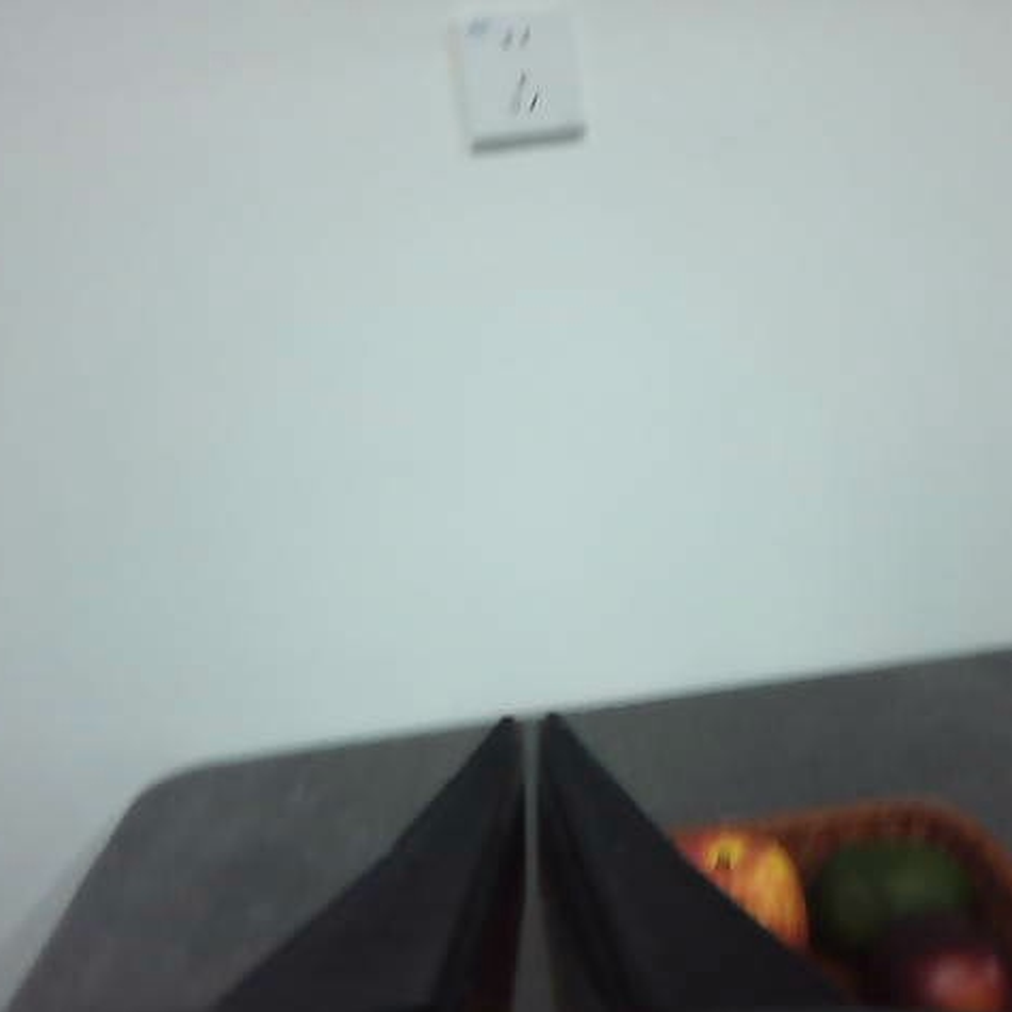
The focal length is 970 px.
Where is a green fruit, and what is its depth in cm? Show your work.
Position in the image: (872, 885)
Opposite edges: (813, 915), (953, 859)
Size in the image = sqrt((953 - 813)^2 + (915 - 859)^2) = 151 px
Actual size: about 7.3 cm
Distance from the camera = focal length * actual size / size in the image = 970 * 7.3 / 151 = 46.9 cm
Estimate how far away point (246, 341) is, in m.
0.723
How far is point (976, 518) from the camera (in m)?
0.811
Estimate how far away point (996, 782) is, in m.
0.643
